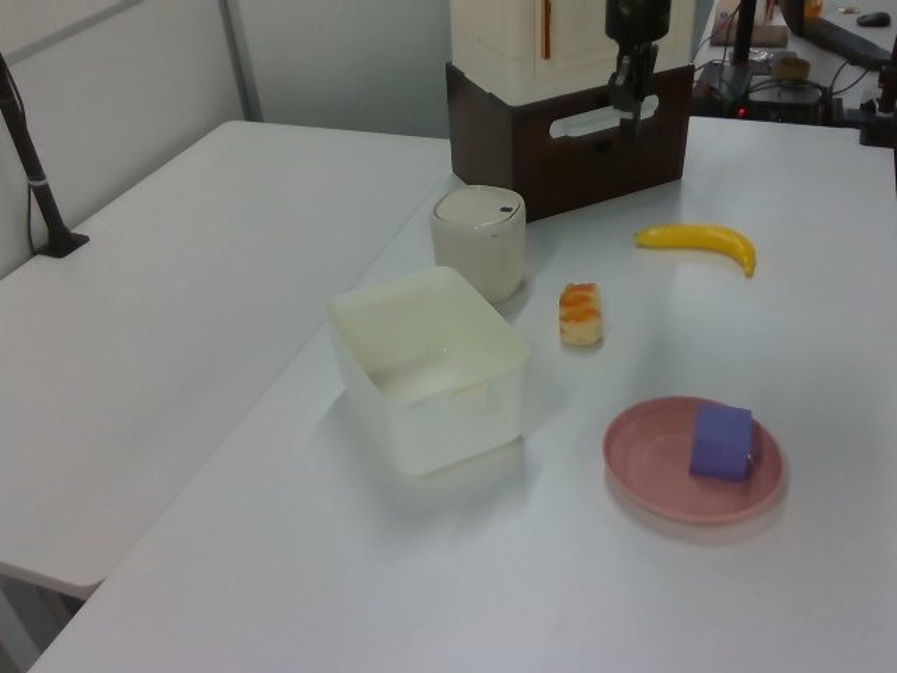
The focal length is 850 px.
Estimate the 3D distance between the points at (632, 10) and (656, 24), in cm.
3.2
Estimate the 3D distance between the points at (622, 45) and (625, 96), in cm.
5.8
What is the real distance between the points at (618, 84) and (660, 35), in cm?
7.2
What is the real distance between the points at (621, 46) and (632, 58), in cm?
1.9
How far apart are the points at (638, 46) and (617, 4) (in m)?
0.056
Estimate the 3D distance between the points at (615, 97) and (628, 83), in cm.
3.4
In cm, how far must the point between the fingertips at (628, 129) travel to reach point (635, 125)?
1.9
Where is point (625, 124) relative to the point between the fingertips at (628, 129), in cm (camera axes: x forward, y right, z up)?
-1.9, -0.8, 0.3
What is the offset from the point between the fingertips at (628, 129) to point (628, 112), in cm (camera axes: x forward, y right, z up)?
-3.2, -0.7, 1.3
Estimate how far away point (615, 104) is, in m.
1.051
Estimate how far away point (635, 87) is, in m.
1.048
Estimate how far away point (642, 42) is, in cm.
99.3
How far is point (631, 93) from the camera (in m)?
1.023
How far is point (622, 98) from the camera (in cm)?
103.2
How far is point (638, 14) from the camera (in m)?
0.972
